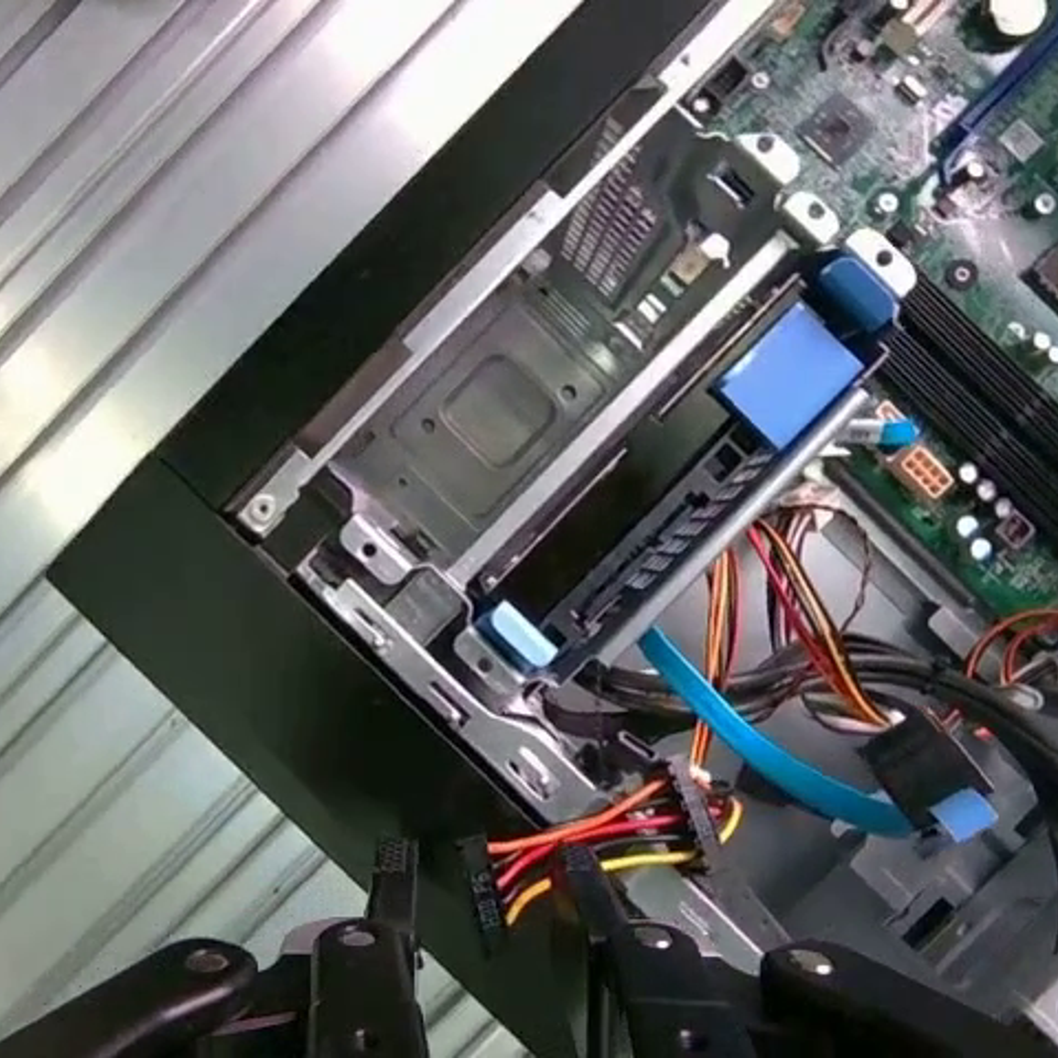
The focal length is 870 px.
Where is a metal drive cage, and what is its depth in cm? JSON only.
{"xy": [490, 422], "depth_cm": 34.7}
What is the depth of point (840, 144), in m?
0.326
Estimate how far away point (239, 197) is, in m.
0.354
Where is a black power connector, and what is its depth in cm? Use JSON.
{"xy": [479, 889], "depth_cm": 16.3}
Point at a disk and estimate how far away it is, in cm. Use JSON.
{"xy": [677, 527], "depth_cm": 19.8}
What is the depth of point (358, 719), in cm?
18.0
